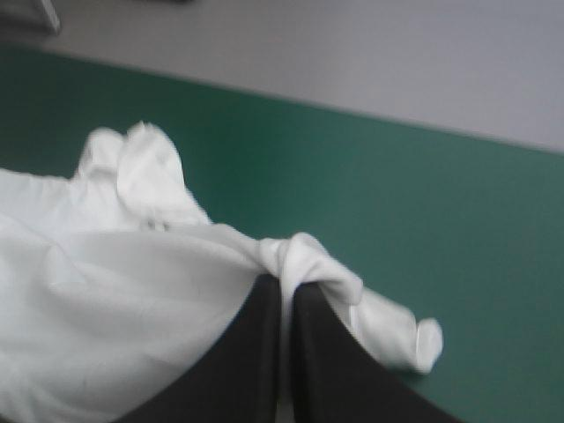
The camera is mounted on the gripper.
<question>For this image, determine the depth of pixel x=199, y=147.
1. 66.9 centimeters 2. 137.8 centimeters 3. 283.7 centimeters</question>
<answer>1</answer>
<question>For this image, determine the depth of pixel x=215, y=196.
1. 31.7 centimeters 2. 121.2 centimeters 3. 62.0 centimeters</question>
<answer>3</answer>
<question>For this image, determine the depth of pixel x=163, y=32.
1. 40.2 centimeters 2. 121.0 centimeters 3. 69.7 centimeters 4. 210.1 centimeters</question>
<answer>4</answer>
<question>For this image, determine the depth of pixel x=552, y=317.
1. 52.3 centimeters 2. 28.1 centimeters</question>
<answer>1</answer>
